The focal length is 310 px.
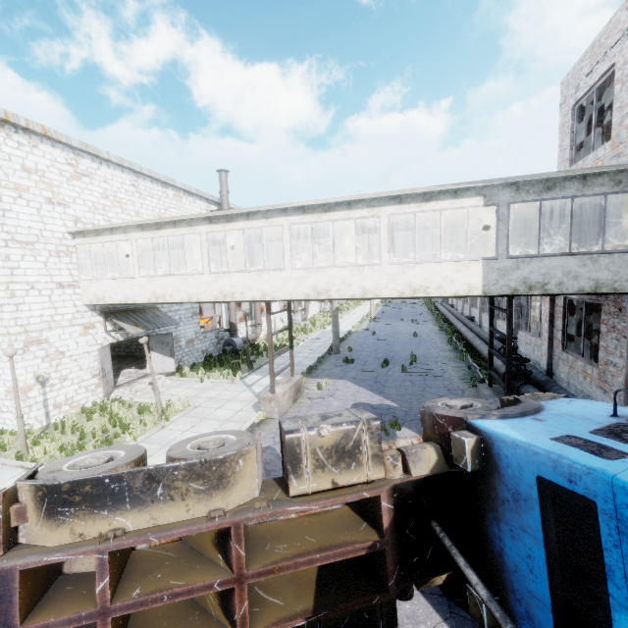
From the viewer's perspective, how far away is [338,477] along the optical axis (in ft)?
14.2

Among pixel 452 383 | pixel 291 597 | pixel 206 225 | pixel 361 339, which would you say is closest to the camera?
pixel 291 597

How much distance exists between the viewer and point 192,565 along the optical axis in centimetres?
399

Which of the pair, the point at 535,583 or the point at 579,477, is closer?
the point at 579,477

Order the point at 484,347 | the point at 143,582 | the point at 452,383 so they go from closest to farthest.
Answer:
the point at 143,582 < the point at 452,383 < the point at 484,347

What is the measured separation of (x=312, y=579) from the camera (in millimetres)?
4512

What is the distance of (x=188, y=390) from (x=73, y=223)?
28.9 feet

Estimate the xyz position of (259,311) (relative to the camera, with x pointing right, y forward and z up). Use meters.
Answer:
(-4.64, 26.77, 0.21)

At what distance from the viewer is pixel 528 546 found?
12.0ft

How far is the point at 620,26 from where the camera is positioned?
890 cm

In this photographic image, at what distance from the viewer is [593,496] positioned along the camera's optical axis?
2949 mm

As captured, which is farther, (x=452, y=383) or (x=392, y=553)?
(x=452, y=383)

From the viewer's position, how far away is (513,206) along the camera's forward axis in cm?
1155

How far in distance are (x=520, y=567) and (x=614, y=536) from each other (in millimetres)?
1470

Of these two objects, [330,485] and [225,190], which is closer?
[330,485]

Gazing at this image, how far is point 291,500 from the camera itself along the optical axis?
4.14 m

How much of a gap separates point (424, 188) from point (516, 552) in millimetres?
9056

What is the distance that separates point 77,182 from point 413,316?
35.9 m

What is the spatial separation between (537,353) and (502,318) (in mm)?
7390

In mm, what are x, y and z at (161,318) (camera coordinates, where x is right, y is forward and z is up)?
(-7965, 16391, -230)

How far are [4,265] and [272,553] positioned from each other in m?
13.2

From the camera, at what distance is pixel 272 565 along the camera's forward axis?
3.88 meters

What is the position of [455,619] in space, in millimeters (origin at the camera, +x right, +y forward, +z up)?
(2120, 4695, -4571)
